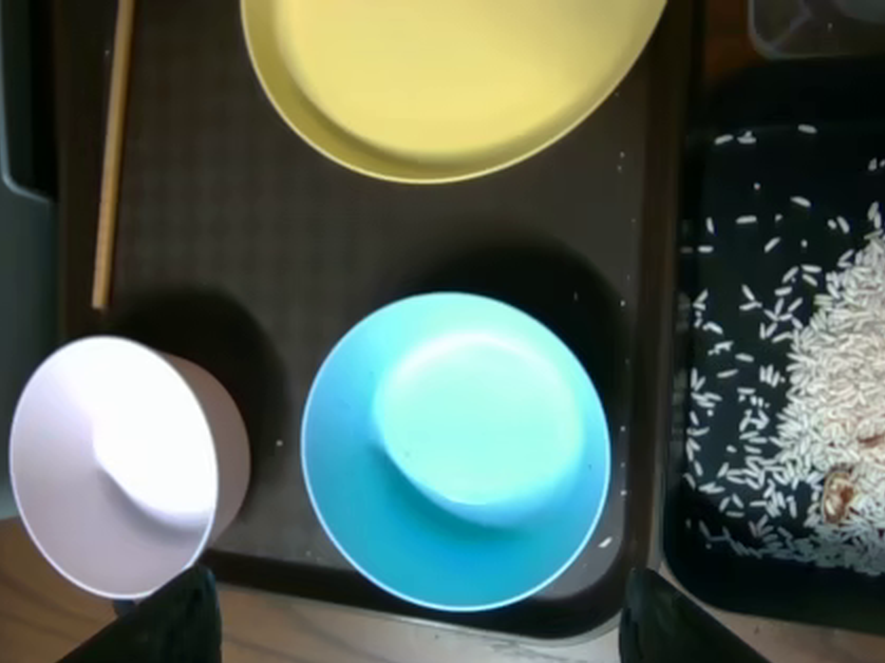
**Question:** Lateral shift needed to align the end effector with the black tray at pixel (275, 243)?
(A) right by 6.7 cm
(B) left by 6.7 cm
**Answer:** B

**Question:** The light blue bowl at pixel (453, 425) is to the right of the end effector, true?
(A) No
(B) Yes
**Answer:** B

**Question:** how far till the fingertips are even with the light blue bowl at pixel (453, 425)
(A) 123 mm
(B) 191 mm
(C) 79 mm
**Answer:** B

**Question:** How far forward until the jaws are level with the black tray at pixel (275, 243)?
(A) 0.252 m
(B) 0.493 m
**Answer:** A

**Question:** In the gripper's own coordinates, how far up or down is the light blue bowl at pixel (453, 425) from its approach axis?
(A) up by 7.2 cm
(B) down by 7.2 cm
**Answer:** B

